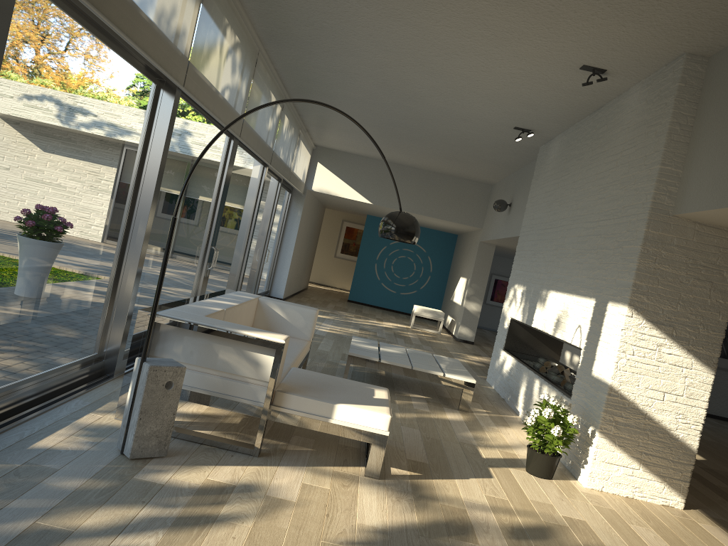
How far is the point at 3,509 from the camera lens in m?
2.37

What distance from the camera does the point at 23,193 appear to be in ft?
10.0

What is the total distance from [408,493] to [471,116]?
4.91 metres

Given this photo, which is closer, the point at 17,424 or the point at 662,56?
the point at 17,424

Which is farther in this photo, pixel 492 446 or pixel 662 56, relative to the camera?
pixel 492 446

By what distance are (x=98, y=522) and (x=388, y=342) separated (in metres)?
7.34

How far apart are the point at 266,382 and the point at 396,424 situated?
1611 mm

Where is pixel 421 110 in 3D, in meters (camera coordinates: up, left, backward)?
(1.84, -0.69, -7.50)

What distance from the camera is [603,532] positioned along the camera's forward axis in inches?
140

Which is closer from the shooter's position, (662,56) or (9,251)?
(9,251)

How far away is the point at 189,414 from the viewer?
3981 mm

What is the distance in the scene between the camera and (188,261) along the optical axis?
573cm

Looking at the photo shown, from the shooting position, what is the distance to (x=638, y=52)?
4.46 meters

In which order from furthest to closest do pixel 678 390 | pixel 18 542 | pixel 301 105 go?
pixel 301 105 → pixel 678 390 → pixel 18 542

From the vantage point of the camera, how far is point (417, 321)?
47.1ft

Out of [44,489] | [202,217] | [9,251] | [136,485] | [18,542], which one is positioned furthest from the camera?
[202,217]

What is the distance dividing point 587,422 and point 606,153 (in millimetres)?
2323

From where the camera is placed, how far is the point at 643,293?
4.31m

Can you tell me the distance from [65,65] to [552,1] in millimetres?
2886

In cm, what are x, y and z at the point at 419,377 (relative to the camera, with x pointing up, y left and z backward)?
(-105, -52, -590)

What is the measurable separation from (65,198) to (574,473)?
12.6 ft

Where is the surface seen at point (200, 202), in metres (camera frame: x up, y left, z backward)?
(0.56, 1.48, -5.71)

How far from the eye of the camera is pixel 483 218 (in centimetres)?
1201
